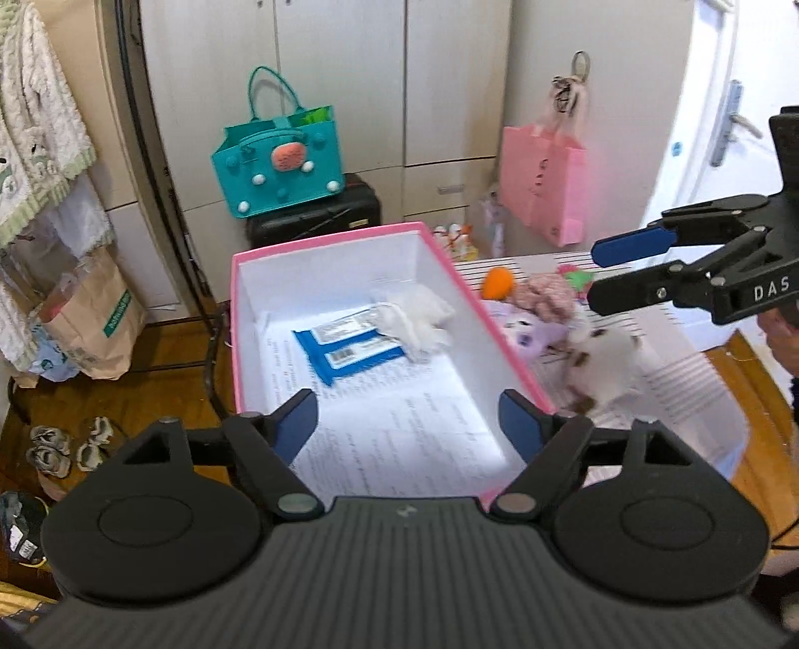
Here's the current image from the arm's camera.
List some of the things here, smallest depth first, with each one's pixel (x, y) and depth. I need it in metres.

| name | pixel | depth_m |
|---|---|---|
| white and brown plush toy | [602, 368] | 0.334 |
| white box with pink rim | [397, 428] | 0.340 |
| white cloth | [412, 315] | 0.366 |
| blue and white packet | [349, 345] | 0.387 |
| purple plush toy | [526, 334] | 0.388 |
| pink plush toy | [550, 297] | 0.400 |
| orange toy | [498, 283] | 0.456 |
| teal tote bag | [261, 166] | 0.775 |
| brown paper bag | [98, 327] | 0.819 |
| shoe | [102, 433] | 0.875 |
| pink bag | [542, 181] | 0.895 |
| black suitcase | [357, 206] | 0.928 |

